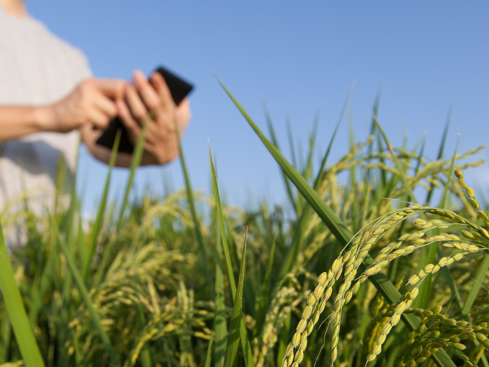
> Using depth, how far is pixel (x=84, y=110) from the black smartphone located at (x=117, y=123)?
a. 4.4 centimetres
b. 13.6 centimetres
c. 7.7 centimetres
c.
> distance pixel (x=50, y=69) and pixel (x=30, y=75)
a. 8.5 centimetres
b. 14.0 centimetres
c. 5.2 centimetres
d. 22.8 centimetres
c.
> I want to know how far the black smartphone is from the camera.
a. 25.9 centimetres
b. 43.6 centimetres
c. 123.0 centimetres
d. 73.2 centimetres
d.
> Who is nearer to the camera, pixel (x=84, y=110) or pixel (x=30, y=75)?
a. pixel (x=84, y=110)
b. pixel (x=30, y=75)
a.
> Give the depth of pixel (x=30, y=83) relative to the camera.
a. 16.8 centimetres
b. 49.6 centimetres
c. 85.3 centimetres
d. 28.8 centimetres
c.
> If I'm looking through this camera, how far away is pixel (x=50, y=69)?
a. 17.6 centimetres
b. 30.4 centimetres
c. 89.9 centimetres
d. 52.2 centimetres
c.
